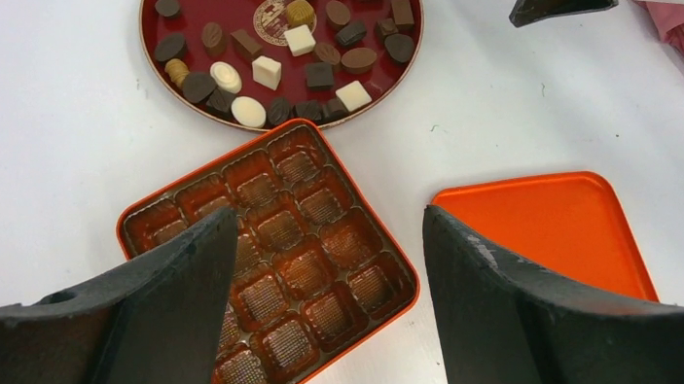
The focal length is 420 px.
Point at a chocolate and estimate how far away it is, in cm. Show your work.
Pixel: (352, 33)
Opposite edges: (337, 43), (364, 26)
Size in pixels = sqrt((364 - 337)**2 + (43 - 26)**2) = 32 px
Actual size ~ 3.6 cm
Distance from the camera = focal length * actual size / size in pixels = 420 * 3.6 / 32 = 47.2 cm
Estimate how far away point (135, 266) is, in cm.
9.2
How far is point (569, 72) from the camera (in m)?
0.469
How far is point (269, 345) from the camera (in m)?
0.323
